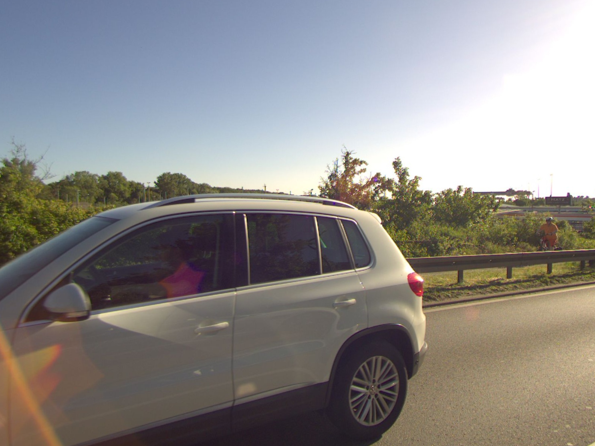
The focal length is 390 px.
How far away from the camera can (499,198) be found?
21958 millimetres

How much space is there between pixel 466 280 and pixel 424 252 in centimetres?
48

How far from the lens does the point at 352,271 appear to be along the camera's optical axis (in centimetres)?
277

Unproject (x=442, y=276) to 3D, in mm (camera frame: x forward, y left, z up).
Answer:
(3279, -1202, -419)

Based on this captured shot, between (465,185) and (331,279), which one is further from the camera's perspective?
(465,185)

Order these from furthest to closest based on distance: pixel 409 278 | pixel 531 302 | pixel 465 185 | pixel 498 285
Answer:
pixel 465 185
pixel 498 285
pixel 531 302
pixel 409 278

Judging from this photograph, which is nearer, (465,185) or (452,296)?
(452,296)

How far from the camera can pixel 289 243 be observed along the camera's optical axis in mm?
2901

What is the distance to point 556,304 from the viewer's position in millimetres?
7600

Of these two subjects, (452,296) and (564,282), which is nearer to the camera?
(452,296)

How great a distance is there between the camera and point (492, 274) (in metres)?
10.2

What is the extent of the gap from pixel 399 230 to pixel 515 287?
7.23m

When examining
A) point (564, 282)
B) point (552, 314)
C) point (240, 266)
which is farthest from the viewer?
point (564, 282)

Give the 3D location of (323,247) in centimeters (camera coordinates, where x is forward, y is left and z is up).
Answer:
(284, -19, -17)

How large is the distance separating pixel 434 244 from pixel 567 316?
15.4ft

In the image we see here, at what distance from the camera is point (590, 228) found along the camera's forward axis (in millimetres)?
26070

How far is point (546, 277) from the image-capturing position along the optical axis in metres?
10.1

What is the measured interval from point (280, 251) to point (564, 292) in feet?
27.9

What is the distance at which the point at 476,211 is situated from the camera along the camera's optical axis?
18.8 meters

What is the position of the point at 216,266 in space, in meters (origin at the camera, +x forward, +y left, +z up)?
(2.33, 0.48, -0.25)

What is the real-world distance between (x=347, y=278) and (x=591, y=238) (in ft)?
80.6

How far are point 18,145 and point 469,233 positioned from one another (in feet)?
56.8

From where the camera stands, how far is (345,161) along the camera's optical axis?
54.8ft
